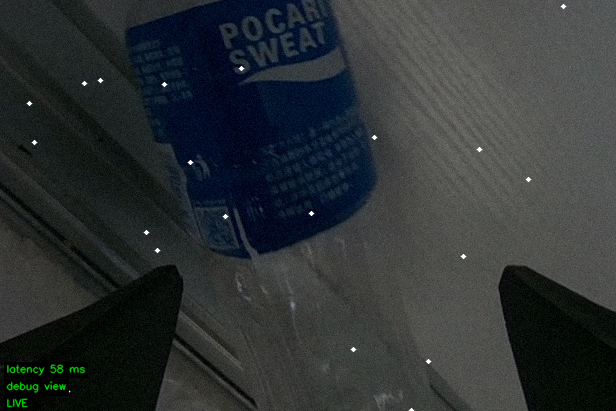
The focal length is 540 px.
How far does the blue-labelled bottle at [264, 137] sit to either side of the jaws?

That's 1.8 centimeters left.

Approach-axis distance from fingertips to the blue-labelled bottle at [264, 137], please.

Close to 1.9 centimeters.

